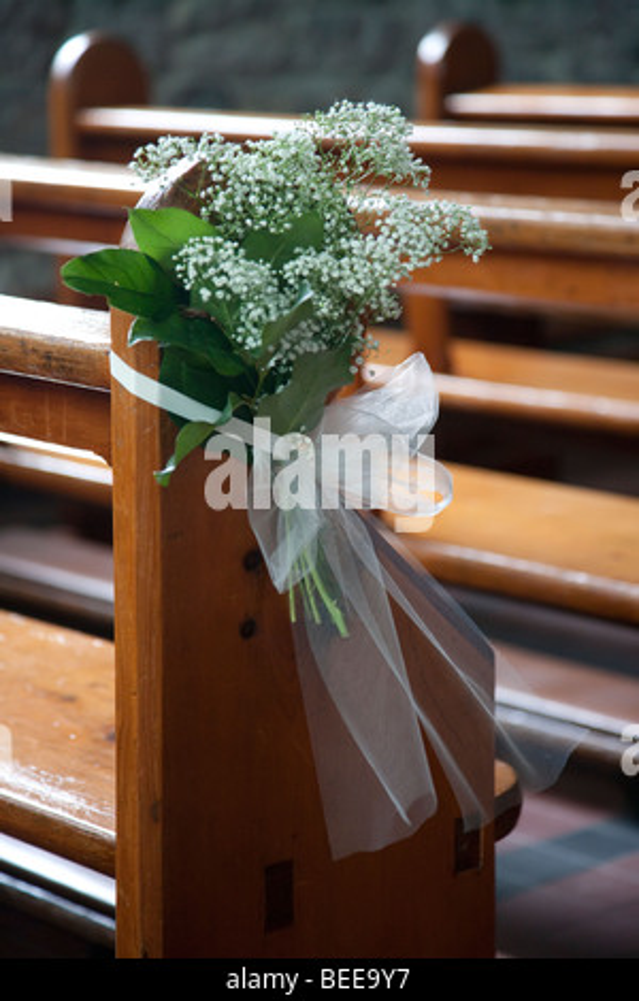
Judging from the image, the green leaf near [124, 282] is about 0.3 ft long.
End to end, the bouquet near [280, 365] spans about 1.7 ft.
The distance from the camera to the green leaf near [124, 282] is 5.1 ft.
